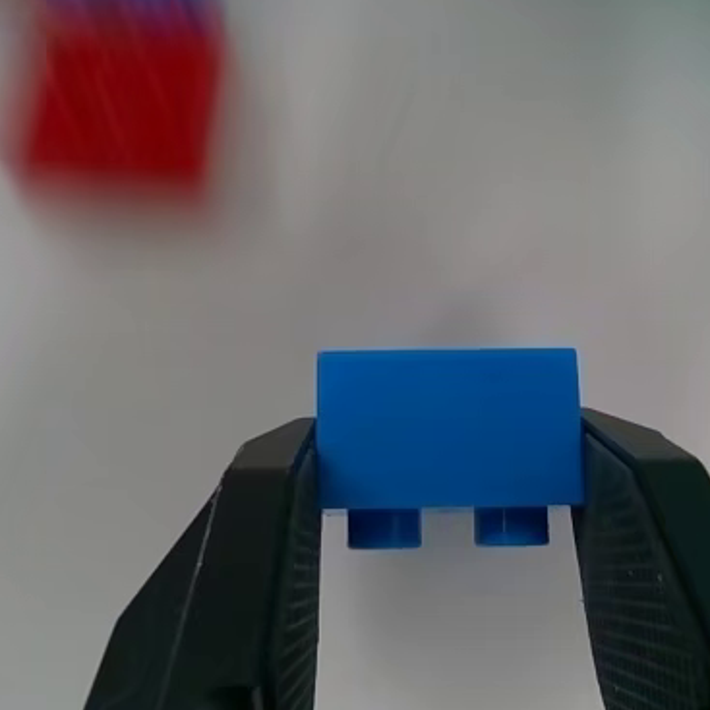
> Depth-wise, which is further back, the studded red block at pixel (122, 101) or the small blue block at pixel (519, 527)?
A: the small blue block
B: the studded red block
B
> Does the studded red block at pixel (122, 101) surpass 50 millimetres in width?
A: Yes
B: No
B
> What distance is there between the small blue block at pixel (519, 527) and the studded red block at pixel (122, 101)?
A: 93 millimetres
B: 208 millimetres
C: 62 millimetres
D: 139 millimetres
A
